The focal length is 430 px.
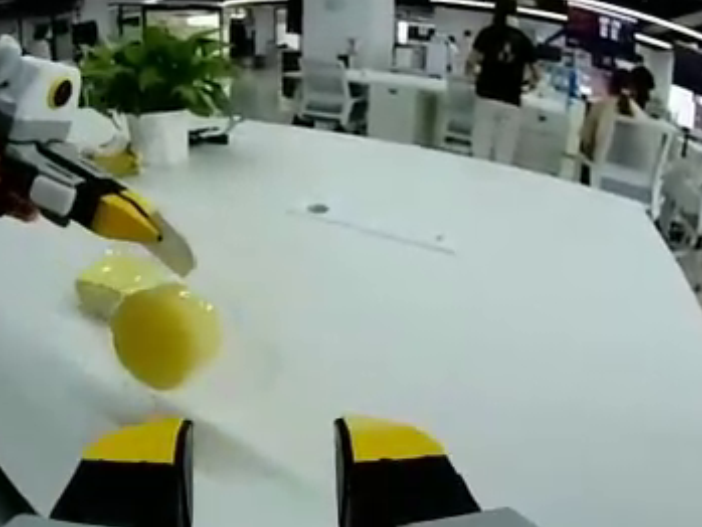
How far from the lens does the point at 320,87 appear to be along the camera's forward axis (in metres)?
3.532

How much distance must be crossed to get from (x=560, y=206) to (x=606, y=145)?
1.678 metres

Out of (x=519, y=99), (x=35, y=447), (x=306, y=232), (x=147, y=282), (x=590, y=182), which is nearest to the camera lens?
(x=35, y=447)

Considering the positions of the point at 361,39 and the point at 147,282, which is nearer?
the point at 147,282

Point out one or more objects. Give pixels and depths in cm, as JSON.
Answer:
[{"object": "rounder yellow block", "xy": [163, 334], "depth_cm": 26.3}, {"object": "potted plant", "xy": [161, 91], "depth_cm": 78.0}, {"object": "paler silicone block", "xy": [115, 282], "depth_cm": 39.6}, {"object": "white table", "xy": [521, 324], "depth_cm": 47.3}]

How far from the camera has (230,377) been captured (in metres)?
0.364

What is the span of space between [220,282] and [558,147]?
10.037 ft

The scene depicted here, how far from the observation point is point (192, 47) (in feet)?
2.578

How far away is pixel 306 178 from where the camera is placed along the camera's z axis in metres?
0.871

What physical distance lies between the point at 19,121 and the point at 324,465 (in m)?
0.338

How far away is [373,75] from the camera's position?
3367 millimetres

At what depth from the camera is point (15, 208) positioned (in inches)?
10.57

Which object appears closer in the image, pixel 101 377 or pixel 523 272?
pixel 101 377

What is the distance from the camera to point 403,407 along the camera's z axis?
35.5 cm

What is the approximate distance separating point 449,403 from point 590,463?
14.8 cm

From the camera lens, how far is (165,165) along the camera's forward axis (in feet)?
2.894

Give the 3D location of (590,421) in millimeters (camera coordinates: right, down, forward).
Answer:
(236, 150, 341)

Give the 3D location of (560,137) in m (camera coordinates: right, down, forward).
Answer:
(1.608, -0.883, 2.821)
